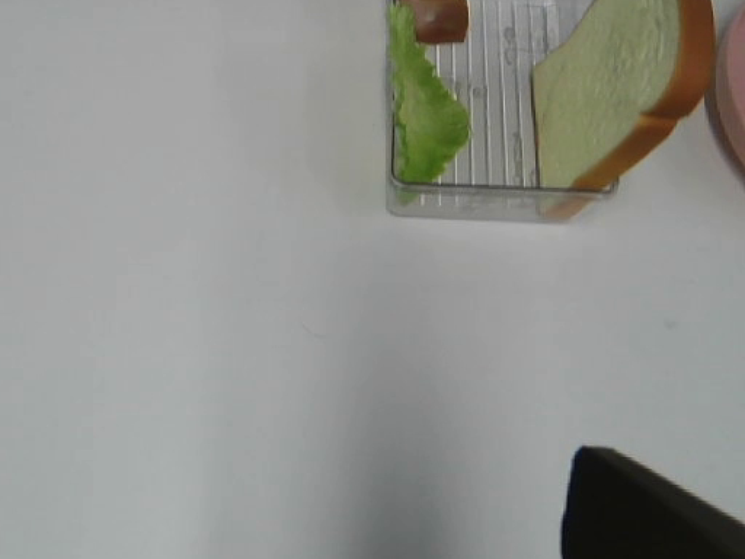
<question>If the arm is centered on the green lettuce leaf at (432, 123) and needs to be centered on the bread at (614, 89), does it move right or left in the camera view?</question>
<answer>right</answer>
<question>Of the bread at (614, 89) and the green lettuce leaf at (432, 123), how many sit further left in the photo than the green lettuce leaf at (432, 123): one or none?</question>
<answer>none</answer>
